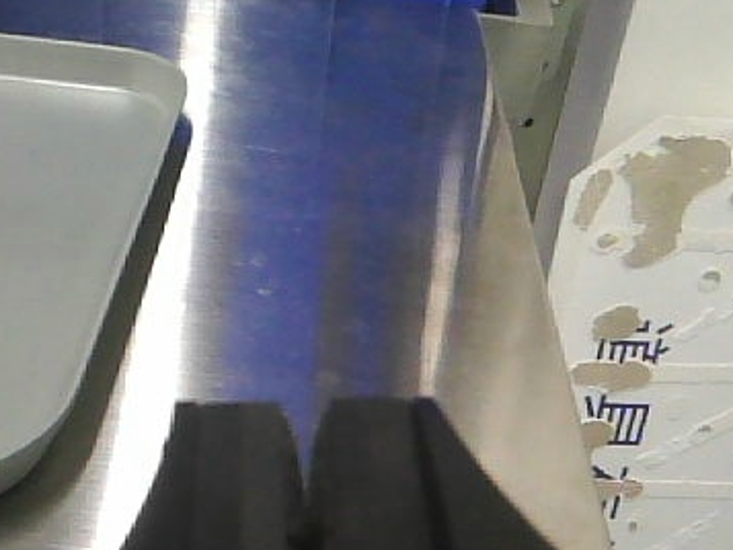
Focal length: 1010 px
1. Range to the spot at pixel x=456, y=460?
Roughly 10.1 cm from the viewpoint.
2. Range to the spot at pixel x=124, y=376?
Roughly 29.3 cm from the viewpoint.
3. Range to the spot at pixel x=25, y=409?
Roughly 27.4 cm from the viewpoint.
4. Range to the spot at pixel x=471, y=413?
Roughly 30.0 cm from the viewpoint.
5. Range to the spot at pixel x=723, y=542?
Roughly 111.4 cm from the viewpoint.
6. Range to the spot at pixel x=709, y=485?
Roughly 106.7 cm from the viewpoint.
